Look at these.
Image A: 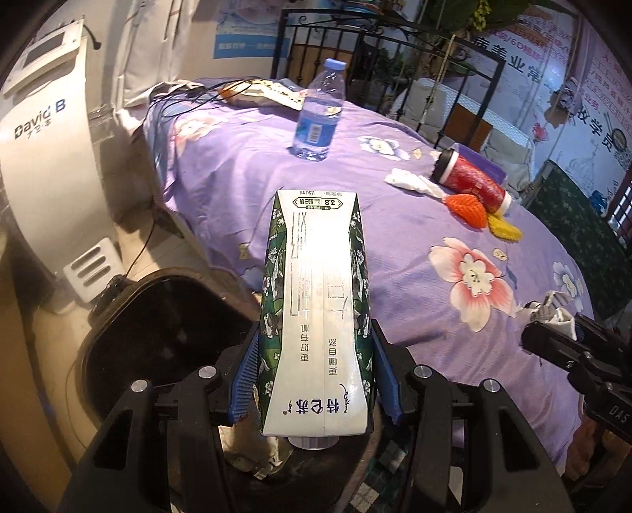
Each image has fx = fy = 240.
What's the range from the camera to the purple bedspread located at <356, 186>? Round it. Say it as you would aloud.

Thirty-four centimetres

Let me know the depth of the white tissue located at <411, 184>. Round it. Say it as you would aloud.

Thirty-six centimetres

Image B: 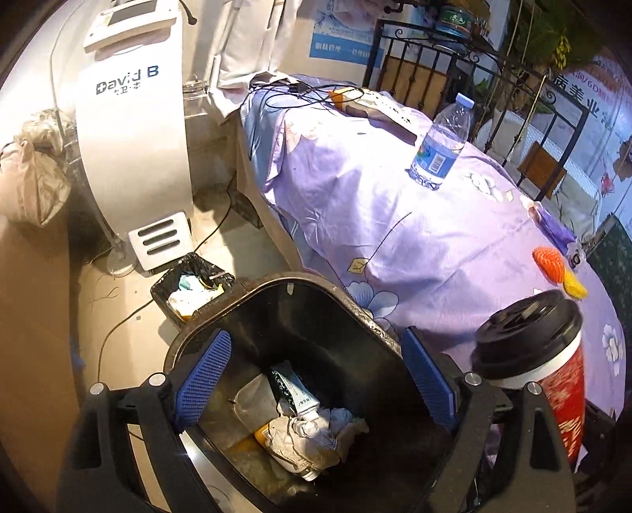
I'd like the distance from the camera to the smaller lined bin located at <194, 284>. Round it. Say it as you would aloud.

Sixty-two centimetres

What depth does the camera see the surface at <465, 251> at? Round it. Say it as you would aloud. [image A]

Twenty-nine centimetres

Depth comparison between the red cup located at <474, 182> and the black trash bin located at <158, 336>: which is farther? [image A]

The red cup

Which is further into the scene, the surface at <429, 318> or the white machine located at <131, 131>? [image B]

The white machine located at <131, 131>

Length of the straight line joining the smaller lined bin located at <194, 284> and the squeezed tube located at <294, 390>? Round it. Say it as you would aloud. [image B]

Forty-three centimetres

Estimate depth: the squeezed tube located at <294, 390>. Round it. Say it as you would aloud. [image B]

Thirty-eight centimetres

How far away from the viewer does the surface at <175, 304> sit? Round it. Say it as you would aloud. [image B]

Fifty-seven centimetres

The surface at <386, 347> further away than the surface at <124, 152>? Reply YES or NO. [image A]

NO

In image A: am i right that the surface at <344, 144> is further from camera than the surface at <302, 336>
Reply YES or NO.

YES

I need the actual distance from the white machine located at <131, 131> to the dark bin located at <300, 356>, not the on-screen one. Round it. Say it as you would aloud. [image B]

Seventy-four centimetres

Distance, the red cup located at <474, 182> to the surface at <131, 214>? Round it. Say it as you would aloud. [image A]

One hundred fifty centimetres

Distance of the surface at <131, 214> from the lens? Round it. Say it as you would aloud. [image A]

One hundred three centimetres

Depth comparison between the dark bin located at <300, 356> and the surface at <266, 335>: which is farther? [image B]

The dark bin located at <300, 356>

